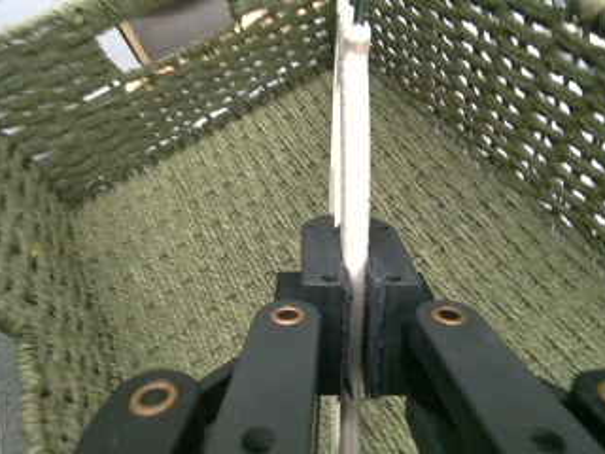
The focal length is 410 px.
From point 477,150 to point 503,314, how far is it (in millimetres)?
104

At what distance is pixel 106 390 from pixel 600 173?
0.260m

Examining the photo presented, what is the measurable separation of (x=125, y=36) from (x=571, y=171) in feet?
4.494

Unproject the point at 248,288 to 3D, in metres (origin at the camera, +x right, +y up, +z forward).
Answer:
(-0.032, -0.036, 0.241)

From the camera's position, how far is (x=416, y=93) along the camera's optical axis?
0.284 m

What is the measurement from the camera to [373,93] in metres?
0.308

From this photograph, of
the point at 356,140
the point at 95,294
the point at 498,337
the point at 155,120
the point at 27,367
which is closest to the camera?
the point at 498,337

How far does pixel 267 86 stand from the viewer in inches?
12.65

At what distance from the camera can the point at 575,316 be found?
0.655 ft

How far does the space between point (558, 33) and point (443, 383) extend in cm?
16.4

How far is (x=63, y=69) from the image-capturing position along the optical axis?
0.786ft

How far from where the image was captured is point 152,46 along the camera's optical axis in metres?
1.546

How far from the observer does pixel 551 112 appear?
0.189m

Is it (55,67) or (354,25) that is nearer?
(354,25)

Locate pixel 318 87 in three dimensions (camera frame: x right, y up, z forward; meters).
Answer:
(0.012, 0.107, 0.317)

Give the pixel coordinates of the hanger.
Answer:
[352, 142]

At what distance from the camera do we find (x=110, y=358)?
231 mm

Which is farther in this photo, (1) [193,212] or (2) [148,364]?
(1) [193,212]
